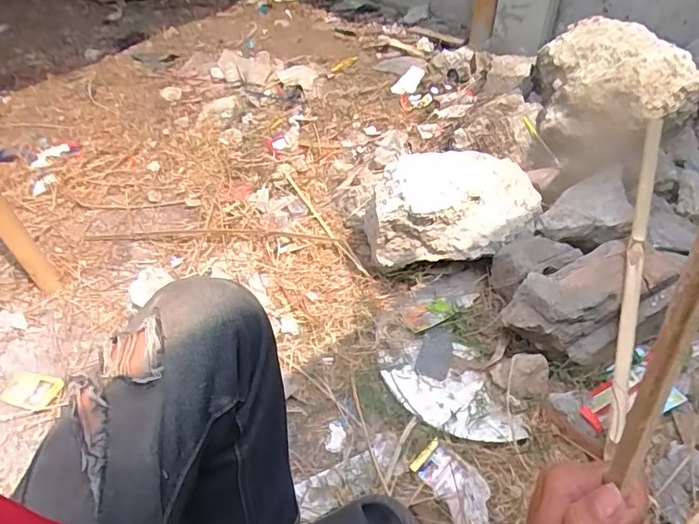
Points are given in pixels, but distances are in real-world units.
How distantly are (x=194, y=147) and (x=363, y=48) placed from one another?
75.8 cm

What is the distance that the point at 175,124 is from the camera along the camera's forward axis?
146.6 centimetres

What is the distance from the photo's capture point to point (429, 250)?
99.4cm

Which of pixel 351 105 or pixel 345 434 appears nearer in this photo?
pixel 345 434

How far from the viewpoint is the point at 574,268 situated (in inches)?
35.96

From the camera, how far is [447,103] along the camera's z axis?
150.1 centimetres

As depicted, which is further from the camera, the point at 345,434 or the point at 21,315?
the point at 21,315

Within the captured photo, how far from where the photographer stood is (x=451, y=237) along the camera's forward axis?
0.980 m

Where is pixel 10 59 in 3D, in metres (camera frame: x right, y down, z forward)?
(-1.190, -0.710, 1.791)

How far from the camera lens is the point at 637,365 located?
34.08 inches

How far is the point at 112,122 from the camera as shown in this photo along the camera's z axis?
4.813 ft

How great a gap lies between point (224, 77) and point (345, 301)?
1001mm

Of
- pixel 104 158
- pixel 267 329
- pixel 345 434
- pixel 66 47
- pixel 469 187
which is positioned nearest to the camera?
pixel 267 329

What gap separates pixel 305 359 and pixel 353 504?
1.007ft

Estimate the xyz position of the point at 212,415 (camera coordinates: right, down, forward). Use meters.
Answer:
(-0.118, 0.132, 0.439)

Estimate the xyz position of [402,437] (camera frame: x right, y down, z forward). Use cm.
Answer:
(8.8, 29.3, 85.2)

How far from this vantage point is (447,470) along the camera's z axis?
0.817 m

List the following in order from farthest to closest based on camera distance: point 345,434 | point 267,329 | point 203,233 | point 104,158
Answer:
point 104,158 > point 203,233 > point 345,434 > point 267,329

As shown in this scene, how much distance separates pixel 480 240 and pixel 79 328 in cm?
82.2

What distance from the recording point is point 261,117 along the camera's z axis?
4.840ft

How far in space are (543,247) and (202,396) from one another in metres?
0.716

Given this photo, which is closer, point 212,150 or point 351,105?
point 212,150

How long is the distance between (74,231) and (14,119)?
0.575 metres
